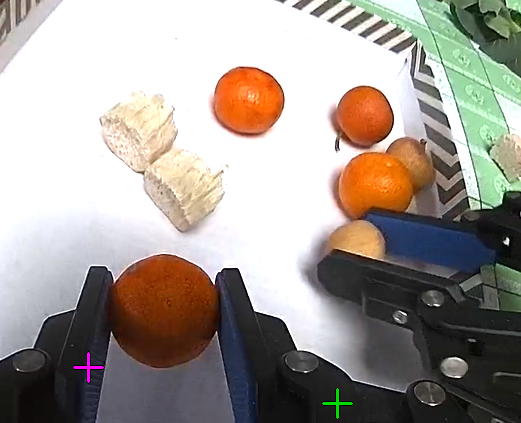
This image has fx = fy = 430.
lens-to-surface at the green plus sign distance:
7.3 cm.
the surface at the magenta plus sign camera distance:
7.7 cm.
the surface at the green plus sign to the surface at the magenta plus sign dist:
4.8 cm.
